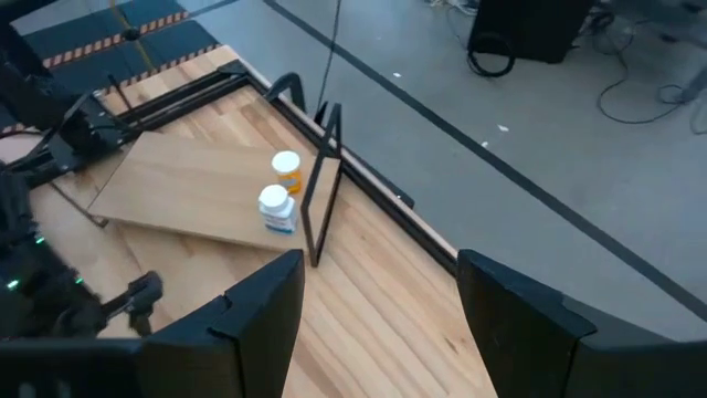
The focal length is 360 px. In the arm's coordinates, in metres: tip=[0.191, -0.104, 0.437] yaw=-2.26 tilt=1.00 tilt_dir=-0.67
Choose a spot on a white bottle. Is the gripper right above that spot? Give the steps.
White bottle: pixel (276, 202)
Going straight down, the gripper lands: below the picture
Offset right in the picture ~ -0.125 m
Offset up in the picture ~ 0.255 m
Picture right, in the arm's axes = (cos(yaw), sin(yaw)) = (cos(-2.26), sin(-2.26)) = (-0.636, -0.772)
Picture up, in the arm's axes = (-sin(yaw), cos(yaw)) = (0.772, -0.636)
Move = offset right * picture right + offset up * picture up = -0.125 * (-0.636, -0.772) + 0.255 * (0.772, -0.636) = (0.276, -0.066) m
Target = tip + move = (0.191, -0.104) + (0.276, -0.066) = (0.467, -0.170) m
Length of the move = sqrt(0.276**2 + (-0.066)**2) = 0.284 m
Lined up (within 0.02 m)? 0.284 >= 0.02, so no
